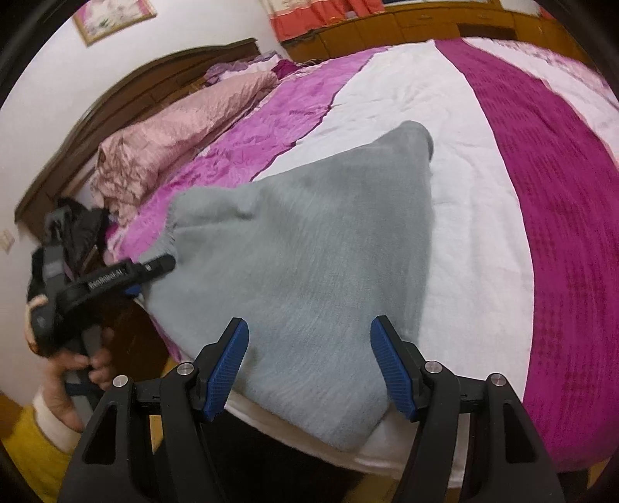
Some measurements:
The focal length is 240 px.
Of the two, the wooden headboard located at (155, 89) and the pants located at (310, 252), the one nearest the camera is the pants.
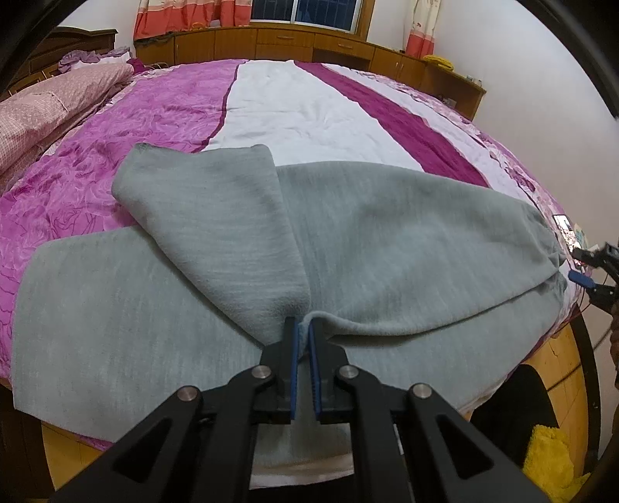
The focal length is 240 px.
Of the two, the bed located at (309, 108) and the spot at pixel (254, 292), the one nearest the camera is the spot at pixel (254, 292).
